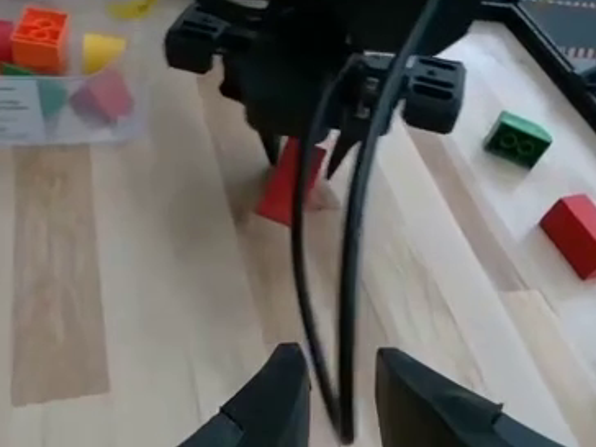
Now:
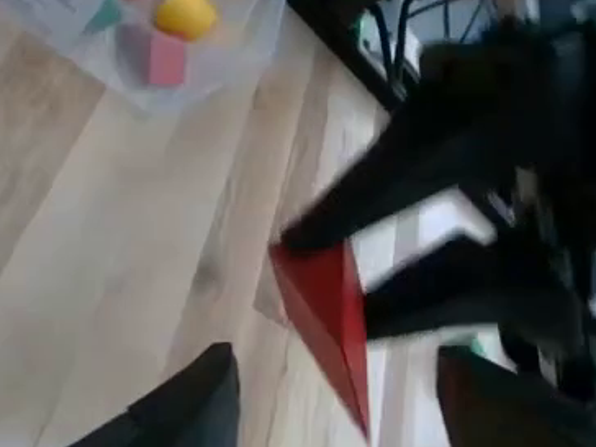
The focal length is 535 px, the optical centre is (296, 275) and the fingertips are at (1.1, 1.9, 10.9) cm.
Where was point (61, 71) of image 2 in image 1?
[52, 154]
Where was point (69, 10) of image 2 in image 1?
[25, 110]
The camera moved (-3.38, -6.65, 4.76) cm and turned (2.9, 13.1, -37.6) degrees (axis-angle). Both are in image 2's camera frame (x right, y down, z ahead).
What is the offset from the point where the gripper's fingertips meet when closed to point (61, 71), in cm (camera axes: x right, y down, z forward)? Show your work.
Same point in image 1: (52, 154)
Lens distortion: small
Corrected for the turn = (52, 154) rotated by (-2.9, -13.1, 37.6) degrees = (37, -8)
Disparity in y = -8 - 71 = -79 px
Pixels from centre = -8 - 275 = -283 px
Depth = (focal length · move down - pixels from centre · move ahead) / disparity = (535 · (-6.65) - (-283) · 4.76) / (-79) = (-3557.75 - (-1347.08)) / (-79) = -2210.67 / (-79) = 28.0 cm
Right of the camera ≈ -12.4 cm
Down from the camera ≈ -10.8 cm
From the fingertips = (right, down, depth) - fingertips = (-12.4, -10.8, 28.0) - (1.1, 1.9, 10.9) = (-13.5, -12.7, 17.1) cm
Is that point where the fingertips would close? no
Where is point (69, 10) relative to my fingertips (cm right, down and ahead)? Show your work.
Same point in image 1: (25, 110)
Lens distortion: small
Corrected for the turn = (25, 110) rotated by (-2.9, -13.1, 37.6) degrees = (43, -65)
Disparity in y = -65 - 10 = -75 px
Pixels from centre = -65 - 275 = -340 px
Depth = (focal length · move down - pixels from centre · move ahead) / disparity = (535 · (-6.65) - (-340) · 4.76) / (-75) = (-3557.75 - (-1618.4)) / (-75) = -1939.35 / (-75) = 25.9 cm
Right of the camera ≈ -11.1 cm
Down from the camera ≈ -13.0 cm
From the fingertips = (right, down, depth) - fingertips = (-11.1, -13.0, 25.9) - (1.1, 1.9, 10.9) = (-12.2, -14.9, 15.0) cm
Is that point where the fingertips would close? no
